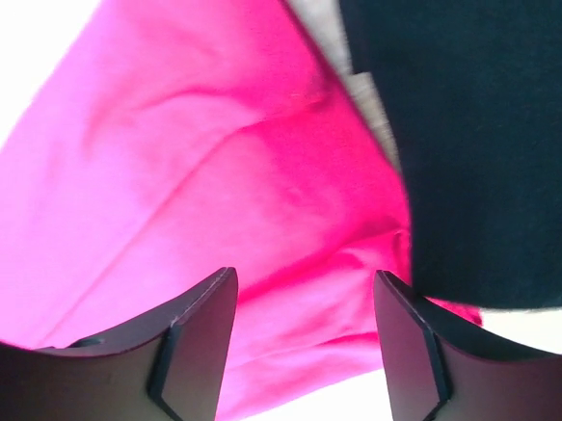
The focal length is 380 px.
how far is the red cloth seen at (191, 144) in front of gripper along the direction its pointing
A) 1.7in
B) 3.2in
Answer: B) 3.2in
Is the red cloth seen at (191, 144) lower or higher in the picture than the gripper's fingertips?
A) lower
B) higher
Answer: B) higher
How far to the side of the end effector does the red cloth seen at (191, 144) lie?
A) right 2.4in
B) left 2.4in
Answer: B) left 2.4in
